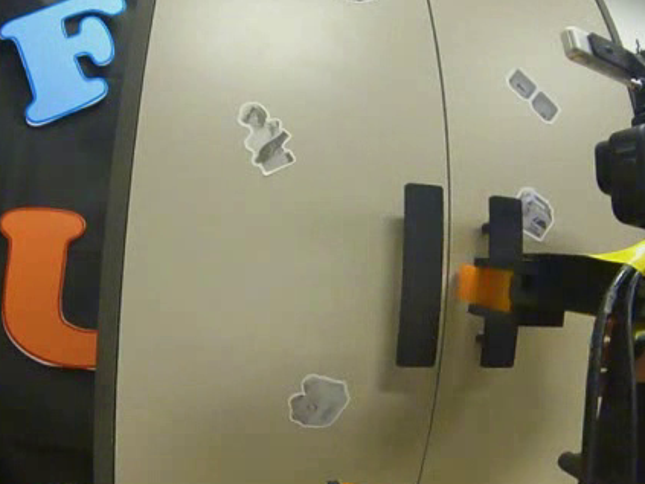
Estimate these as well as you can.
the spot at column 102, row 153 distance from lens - 773 mm.
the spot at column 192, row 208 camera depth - 352 mm.
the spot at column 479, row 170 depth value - 409 mm.
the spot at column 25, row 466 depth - 657 mm.
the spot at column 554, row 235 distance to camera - 420 mm.
